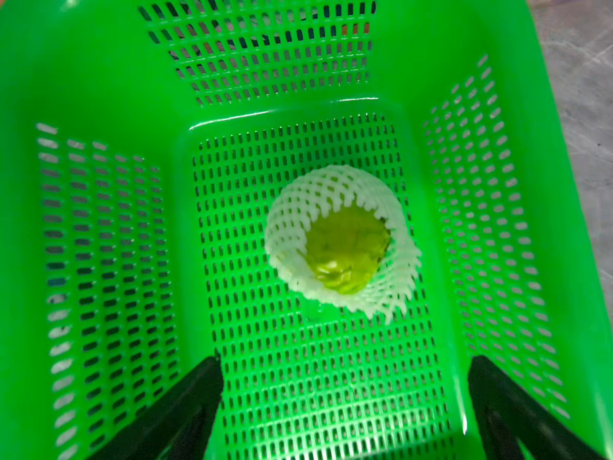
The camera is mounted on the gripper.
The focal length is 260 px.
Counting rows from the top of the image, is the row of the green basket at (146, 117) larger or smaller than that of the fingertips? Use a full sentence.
The row number is smaller for the green basket at (146, 117).
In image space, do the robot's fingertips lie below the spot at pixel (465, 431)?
No.
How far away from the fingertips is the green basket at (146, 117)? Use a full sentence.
The separation between the fingertips and the green basket measures 19.4 cm.
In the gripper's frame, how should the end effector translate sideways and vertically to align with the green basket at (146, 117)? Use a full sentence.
Aligning the claw with the green basket at (146, 117) in the gripper's frame takes 13.3 cm to the left and 7.0 cm up.
